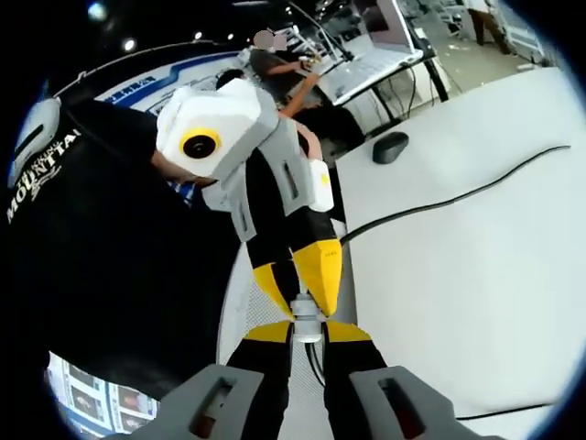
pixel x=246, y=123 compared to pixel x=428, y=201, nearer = pixel x=246, y=123
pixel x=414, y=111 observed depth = 1.406 m
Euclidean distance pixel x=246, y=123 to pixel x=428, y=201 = 0.295 m
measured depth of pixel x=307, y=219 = 0.104 m
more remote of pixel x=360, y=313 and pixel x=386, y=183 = pixel x=386, y=183
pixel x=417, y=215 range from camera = 0.271 m
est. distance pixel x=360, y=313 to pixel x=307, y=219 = 0.220 m
